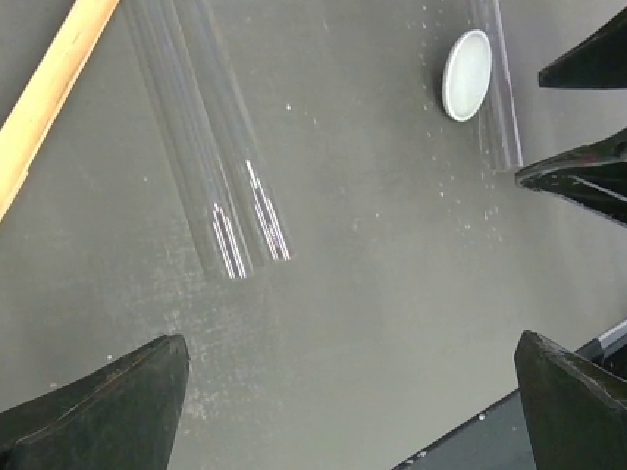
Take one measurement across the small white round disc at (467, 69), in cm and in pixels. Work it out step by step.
True size ~ 5.2 cm
Opposite edges: (462, 121), (472, 31)
Size in the image = sqrt((472 - 462)**2 + (121 - 31)**2) = 91 px
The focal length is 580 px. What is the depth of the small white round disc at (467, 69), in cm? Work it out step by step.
Distance = focal length * true size / size in the image = 580 * 5.2 / 91 = 33.1 cm
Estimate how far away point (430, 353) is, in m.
0.326
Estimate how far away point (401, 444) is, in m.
0.307
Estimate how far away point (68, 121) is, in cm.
21.4
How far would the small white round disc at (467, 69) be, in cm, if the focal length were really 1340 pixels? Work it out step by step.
Distance = focal length * true size / size in the image = 1340 * 5.2 / 91 = 76.6 cm
